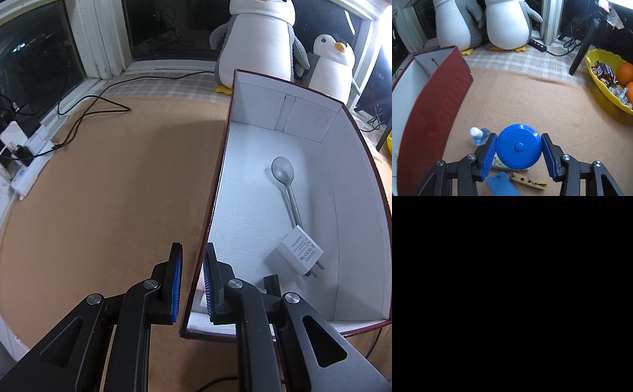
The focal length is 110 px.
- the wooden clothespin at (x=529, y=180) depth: 0.13 m.
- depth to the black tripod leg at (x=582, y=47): 0.20 m.
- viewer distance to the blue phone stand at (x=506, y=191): 0.13 m.
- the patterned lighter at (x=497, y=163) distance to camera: 0.15 m.
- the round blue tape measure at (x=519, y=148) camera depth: 0.10 m.
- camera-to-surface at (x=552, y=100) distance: 0.21 m.
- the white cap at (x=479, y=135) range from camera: 0.14 m.
